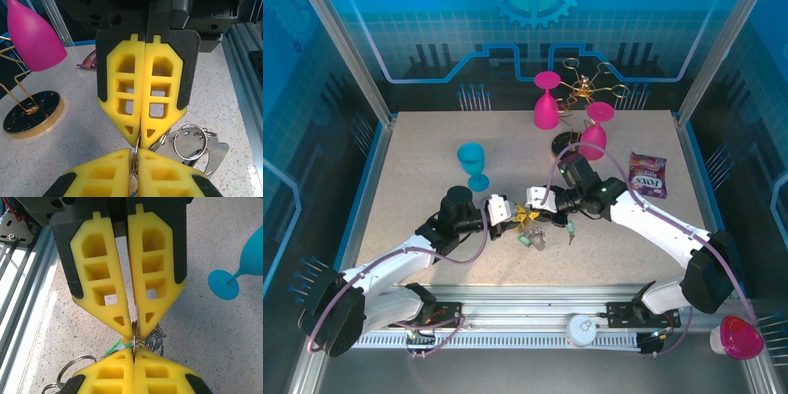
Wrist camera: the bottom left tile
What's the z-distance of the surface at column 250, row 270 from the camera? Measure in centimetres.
Looks like 26.9cm.
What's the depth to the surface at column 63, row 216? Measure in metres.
That's 0.070m.
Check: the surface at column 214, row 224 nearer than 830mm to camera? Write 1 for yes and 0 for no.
1
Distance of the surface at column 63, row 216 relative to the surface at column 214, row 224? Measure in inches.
18.5in
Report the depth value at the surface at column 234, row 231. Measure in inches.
Depth: 17.2in.
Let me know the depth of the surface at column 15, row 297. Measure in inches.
The surface at column 15, row 297 sits about 10.7in away.
